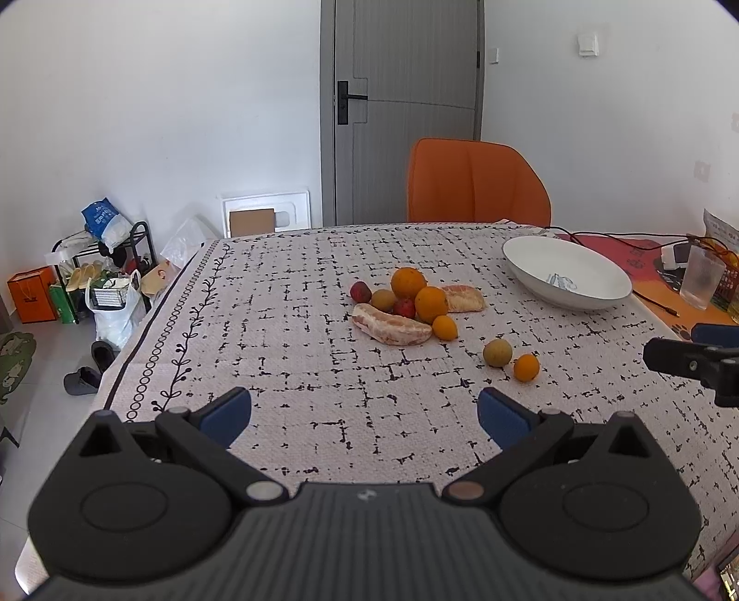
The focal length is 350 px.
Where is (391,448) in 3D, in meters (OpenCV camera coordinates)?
(0.018, 0.100, 0.231)

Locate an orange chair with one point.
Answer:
[478,183]

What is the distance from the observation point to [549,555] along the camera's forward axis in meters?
0.038

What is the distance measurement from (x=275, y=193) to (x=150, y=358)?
1561 mm

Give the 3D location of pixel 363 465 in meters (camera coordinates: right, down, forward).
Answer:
(-0.002, 0.107, 0.219)

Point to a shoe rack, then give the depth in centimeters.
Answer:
(99, 273), 145.3 centimeters

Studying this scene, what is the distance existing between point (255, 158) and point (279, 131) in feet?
0.607

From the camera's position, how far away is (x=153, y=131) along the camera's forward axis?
4.488 feet

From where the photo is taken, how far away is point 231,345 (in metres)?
0.322

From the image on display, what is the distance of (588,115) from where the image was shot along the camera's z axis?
0.909 metres

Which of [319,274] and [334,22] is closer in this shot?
[319,274]

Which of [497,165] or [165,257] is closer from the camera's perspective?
[497,165]

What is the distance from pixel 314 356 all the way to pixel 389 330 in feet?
0.247

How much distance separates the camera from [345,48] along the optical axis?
1.348 meters

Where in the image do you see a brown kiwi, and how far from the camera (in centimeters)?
[498, 352], 29.7 centimeters

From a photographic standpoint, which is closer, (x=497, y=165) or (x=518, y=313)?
(x=518, y=313)

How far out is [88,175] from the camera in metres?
1.362

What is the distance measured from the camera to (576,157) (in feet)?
3.413

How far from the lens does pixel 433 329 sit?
34.0 centimetres

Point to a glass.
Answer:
[702,283]

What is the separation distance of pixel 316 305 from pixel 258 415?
6.33 inches

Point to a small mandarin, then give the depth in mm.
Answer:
(525, 366), 281 mm

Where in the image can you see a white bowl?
[531, 272]
